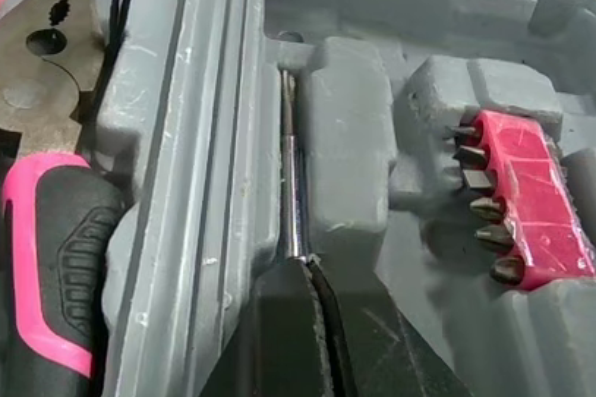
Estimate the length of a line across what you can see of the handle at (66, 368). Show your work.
Real span: about 1.5 cm
Opposite edges: (6, 360), (102, 373)
Apparent span = sqrt((102 - 6)^2 + (373 - 360)^2) = 97 px
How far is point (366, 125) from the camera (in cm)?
13.3
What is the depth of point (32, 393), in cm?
8.8
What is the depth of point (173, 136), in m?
0.118
